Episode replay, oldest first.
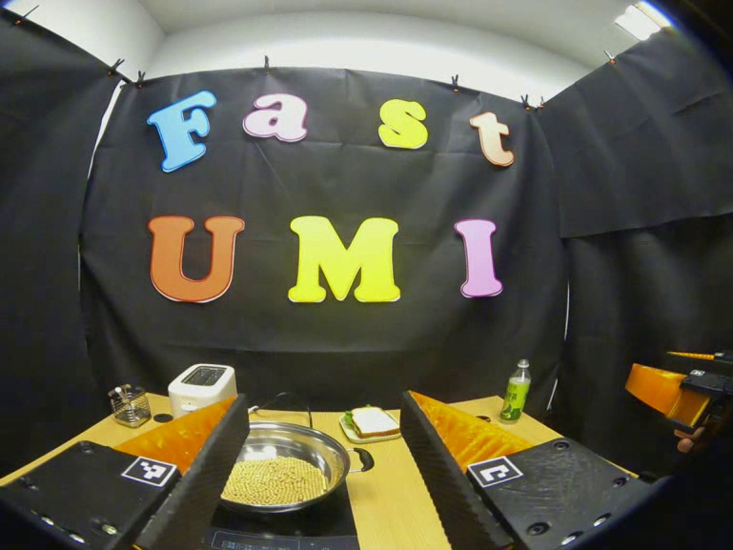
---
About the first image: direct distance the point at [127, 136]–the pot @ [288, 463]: 127.6 cm
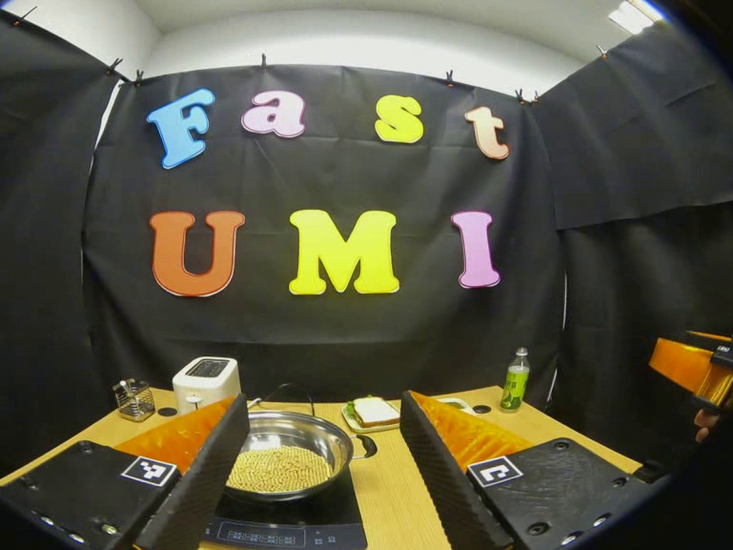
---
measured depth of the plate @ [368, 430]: 61.5 cm
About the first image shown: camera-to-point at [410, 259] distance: 97.4 cm
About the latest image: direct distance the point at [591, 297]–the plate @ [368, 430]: 88.8 cm
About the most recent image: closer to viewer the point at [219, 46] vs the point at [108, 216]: The point at [108, 216]
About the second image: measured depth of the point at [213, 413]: 10.9 cm
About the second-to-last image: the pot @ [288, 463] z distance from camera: 46.6 cm
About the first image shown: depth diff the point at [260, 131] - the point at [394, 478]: 44.6 cm
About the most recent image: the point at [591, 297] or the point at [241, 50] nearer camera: The point at [591, 297]
